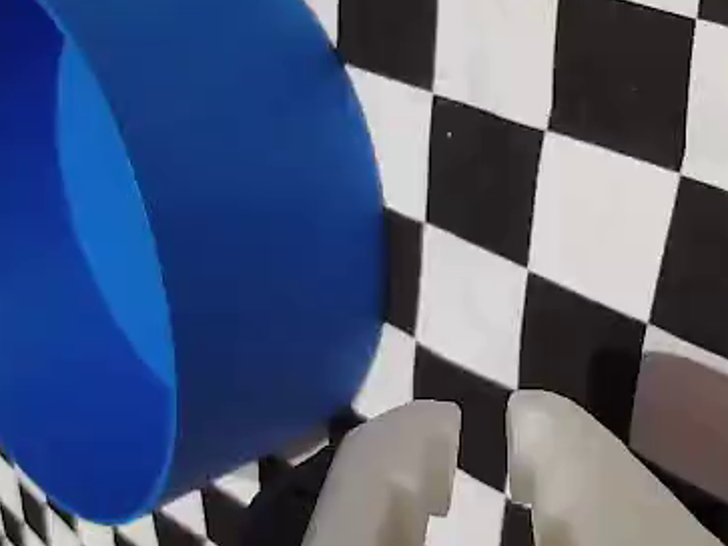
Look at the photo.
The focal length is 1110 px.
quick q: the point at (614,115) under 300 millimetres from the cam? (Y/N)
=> Y.
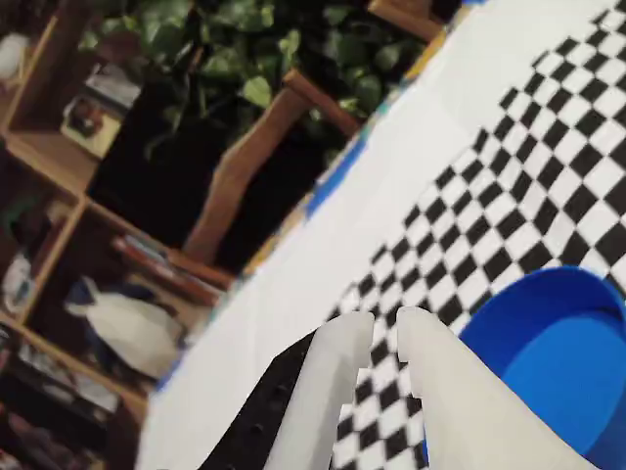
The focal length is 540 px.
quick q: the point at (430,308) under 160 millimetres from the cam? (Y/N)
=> N.
